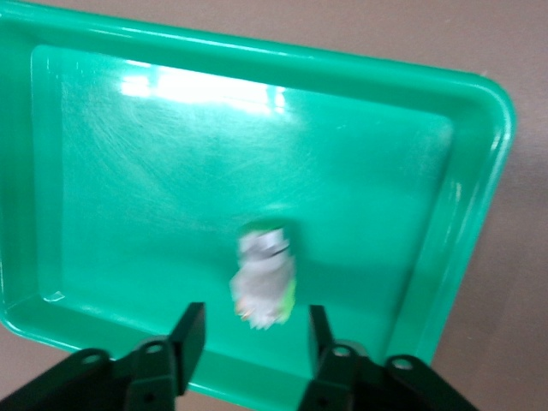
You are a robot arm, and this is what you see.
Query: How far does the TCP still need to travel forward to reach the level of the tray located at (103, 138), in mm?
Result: The tray located at (103, 138): 88 mm.
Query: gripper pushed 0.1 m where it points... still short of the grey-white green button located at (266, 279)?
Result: No
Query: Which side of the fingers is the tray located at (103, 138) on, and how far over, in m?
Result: For the tray located at (103, 138): 0.118 m to the left.
